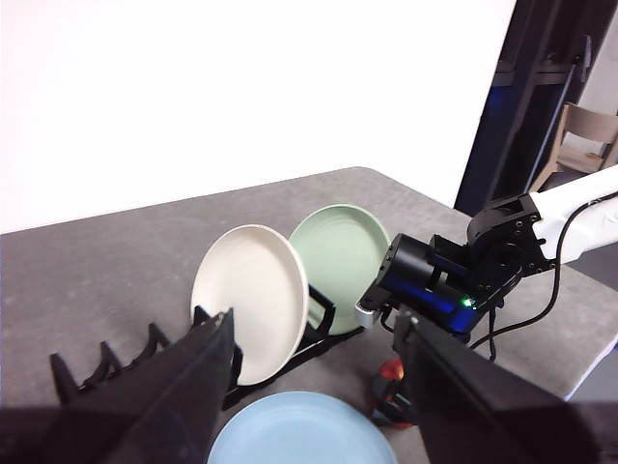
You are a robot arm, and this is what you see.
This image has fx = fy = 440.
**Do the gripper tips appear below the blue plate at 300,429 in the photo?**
Nope

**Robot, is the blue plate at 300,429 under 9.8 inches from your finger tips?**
Nope

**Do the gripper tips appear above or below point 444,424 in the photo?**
Above

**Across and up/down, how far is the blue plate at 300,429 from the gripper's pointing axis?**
Left by 0.7 inches and down by 12.6 inches

